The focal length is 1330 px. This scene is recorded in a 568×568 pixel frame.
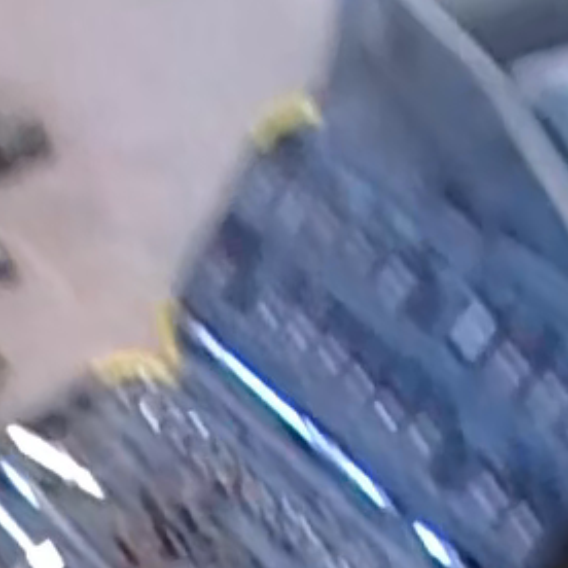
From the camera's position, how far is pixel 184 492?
0.648m

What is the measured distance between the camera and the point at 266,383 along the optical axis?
66.5 centimetres

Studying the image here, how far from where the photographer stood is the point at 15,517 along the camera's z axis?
0.633m

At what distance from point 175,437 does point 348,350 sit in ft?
0.327

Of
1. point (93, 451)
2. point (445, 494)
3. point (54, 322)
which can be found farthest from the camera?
point (54, 322)

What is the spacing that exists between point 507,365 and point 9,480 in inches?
9.70

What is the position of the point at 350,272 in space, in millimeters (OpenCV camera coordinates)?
(32, -5, 648)

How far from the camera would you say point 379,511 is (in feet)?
2.043

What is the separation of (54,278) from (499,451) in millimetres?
300

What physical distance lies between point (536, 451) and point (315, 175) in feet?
0.573

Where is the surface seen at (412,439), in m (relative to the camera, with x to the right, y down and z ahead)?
(0.060, 0.072, 0.618)

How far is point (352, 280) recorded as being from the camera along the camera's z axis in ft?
2.122

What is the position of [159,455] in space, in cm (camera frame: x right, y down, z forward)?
(-6.3, 8.7, 66.4)

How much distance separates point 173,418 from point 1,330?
0.137 m

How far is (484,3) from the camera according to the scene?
0.761m

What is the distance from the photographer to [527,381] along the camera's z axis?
0.588m

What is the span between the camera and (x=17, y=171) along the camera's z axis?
2.890 feet

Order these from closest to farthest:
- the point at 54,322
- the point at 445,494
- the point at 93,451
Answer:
the point at 445,494 → the point at 93,451 → the point at 54,322

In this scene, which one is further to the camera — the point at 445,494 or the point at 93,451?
the point at 93,451

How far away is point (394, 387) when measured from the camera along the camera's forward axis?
63.0 cm

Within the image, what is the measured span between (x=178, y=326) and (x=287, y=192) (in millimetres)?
94

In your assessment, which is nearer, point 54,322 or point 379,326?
point 379,326
